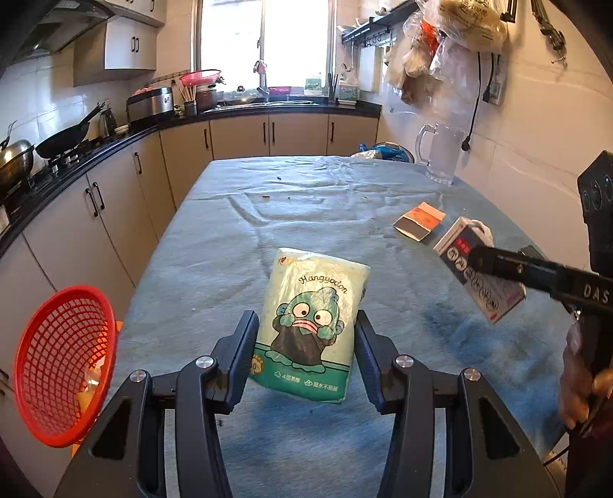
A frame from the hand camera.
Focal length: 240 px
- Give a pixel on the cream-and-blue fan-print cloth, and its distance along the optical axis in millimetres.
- I don't see the cream-and-blue fan-print cloth anywhere in the frame.
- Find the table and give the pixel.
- (215, 245)
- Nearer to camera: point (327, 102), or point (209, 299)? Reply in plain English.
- Point (209, 299), I think.
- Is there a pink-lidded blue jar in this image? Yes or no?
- no
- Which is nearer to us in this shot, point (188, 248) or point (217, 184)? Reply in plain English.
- It's point (188, 248).
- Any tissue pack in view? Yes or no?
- yes
